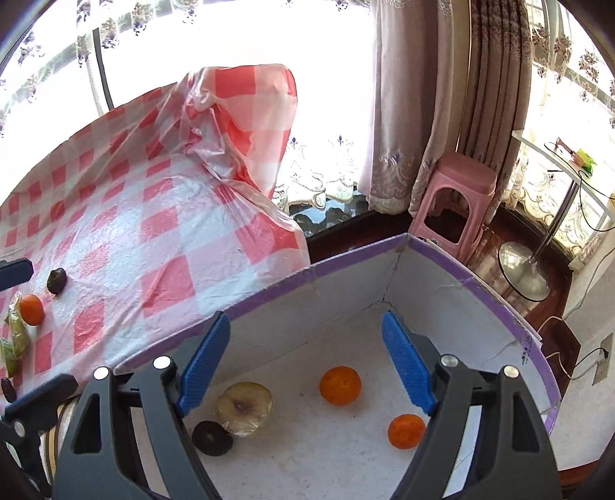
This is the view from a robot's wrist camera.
depth from camera for the checked cloth at column 162, row 239
Roughly is fine.
around 239 millimeters
the depth at the dark fruit at column 212, row 437? Roughly is fine.
around 168 millimeters
What's the as-the-crow-flies distance from the pink stool at column 457, row 200 to the wrapped pale fruit at column 244, row 408? Roughly is fine.
around 1462 millimeters
Tell me how far into the scene the wrapped pale fruit at column 244, row 408 sits, measured from the camera. Roughly is fine.
around 188 millimeters
How distant is the dark fruit at column 212, row 437 from the checked cloth at column 162, row 239? Roughly is fine.
around 225 millimeters
For this image, determine the depth of the pink stool at column 457, row 200. Roughly is fine.
around 1184 millimeters
